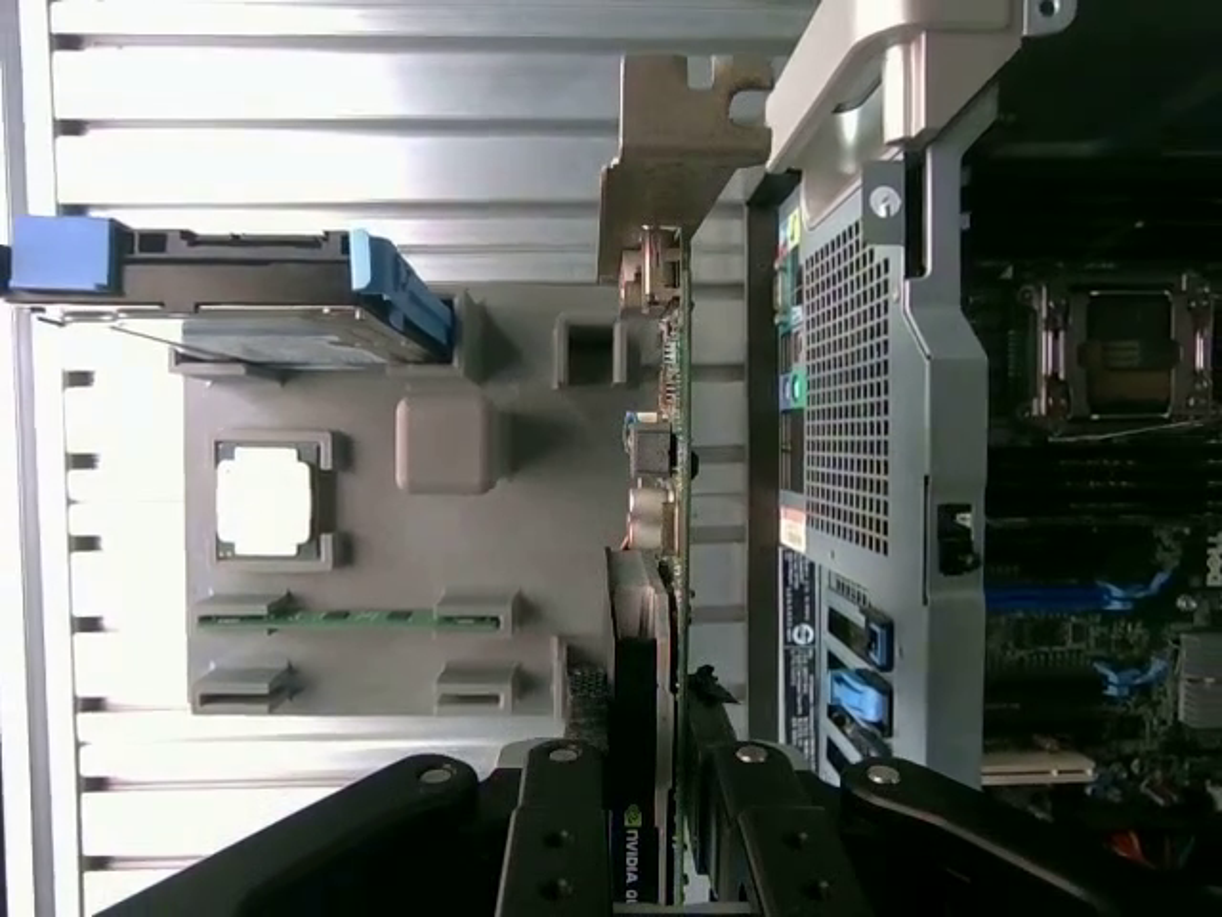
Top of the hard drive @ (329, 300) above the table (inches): 6.5
